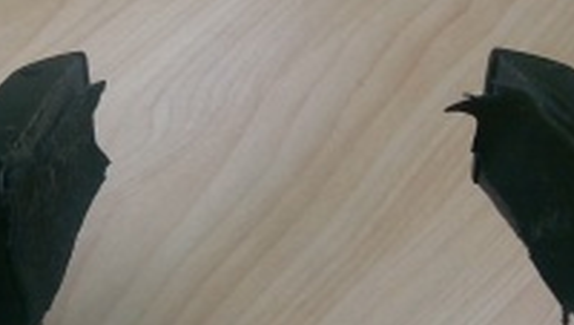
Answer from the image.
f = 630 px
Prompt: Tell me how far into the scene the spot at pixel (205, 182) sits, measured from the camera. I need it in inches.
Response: 10

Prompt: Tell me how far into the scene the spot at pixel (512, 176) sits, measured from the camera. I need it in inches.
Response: 4

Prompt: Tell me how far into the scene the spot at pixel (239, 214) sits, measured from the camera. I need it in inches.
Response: 10

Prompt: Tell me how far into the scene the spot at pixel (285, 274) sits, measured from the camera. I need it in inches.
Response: 10

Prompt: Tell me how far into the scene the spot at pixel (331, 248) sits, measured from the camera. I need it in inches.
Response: 10

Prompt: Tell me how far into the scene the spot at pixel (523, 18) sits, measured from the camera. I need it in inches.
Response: 12

